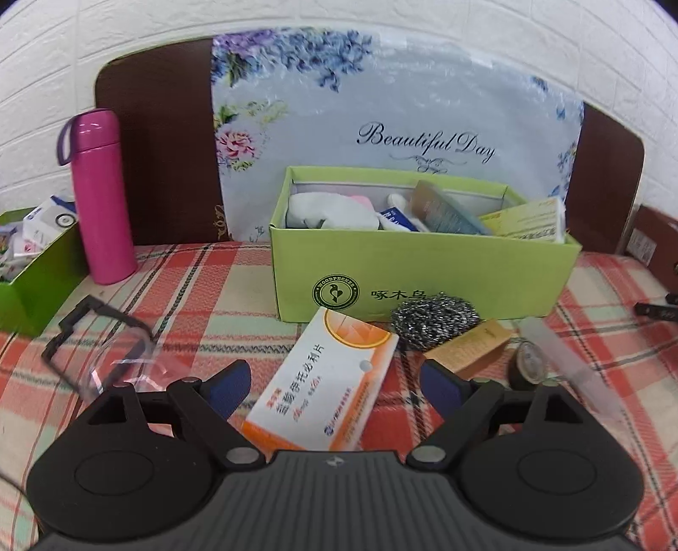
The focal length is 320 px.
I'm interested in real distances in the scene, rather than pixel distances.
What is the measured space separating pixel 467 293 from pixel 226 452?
0.23 metres

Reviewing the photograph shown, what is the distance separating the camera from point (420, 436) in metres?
0.19

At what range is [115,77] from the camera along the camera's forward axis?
243mm

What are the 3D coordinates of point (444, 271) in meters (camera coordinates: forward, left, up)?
(0.234, -0.085, 0.012)

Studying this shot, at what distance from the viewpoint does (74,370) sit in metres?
0.19

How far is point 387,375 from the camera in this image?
227 mm

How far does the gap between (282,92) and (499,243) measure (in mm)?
255

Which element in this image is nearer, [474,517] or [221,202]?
[474,517]

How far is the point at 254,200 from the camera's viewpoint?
35.3 centimetres

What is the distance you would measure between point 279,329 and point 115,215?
0.747ft

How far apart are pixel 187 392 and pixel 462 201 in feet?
1.21

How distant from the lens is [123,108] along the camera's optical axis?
26.8cm

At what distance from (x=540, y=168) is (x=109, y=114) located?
1.755ft

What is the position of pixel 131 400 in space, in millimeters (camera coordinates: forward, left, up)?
(77, 62, -35)

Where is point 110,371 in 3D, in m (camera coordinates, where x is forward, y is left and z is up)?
(0.199, 0.180, -0.068)

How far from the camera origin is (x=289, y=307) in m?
0.25

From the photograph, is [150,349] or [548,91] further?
[548,91]

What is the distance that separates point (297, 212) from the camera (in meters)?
0.27

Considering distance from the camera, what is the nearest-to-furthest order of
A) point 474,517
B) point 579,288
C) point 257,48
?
point 474,517
point 257,48
point 579,288

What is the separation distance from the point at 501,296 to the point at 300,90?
0.928ft

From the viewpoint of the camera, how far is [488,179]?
351 mm

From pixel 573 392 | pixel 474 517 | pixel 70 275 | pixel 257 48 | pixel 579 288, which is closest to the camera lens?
pixel 474 517

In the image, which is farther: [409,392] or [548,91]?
[548,91]
